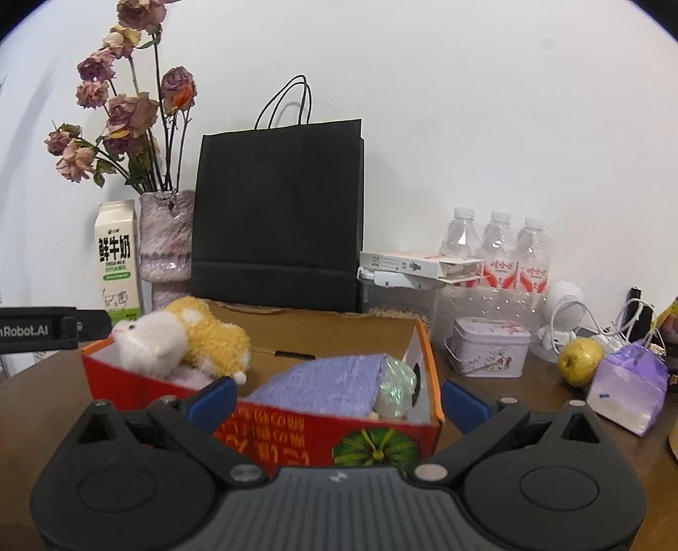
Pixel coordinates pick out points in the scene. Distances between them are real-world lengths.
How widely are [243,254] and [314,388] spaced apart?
0.244m

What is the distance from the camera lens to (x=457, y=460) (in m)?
0.060

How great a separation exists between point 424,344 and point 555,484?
273 millimetres

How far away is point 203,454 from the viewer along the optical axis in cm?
6.0

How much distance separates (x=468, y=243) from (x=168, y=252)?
464 millimetres

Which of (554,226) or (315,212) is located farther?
(554,226)

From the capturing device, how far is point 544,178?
0.427 metres

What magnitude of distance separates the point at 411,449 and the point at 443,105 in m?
0.508

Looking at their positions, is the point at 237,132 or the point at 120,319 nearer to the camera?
the point at 237,132

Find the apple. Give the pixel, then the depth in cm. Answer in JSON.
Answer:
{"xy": [579, 356], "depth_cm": 32.2}

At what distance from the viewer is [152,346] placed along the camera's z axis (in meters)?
0.221

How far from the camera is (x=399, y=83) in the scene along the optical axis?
42.9 centimetres

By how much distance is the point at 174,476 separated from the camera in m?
0.049

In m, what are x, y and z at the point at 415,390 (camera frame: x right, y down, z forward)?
(0.070, 0.080, 0.281)

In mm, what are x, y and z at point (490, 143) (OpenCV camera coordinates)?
(250, -272, 431)

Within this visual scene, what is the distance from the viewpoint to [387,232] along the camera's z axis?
0.501 meters

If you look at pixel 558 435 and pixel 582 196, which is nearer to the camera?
pixel 558 435

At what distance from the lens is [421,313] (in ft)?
1.371
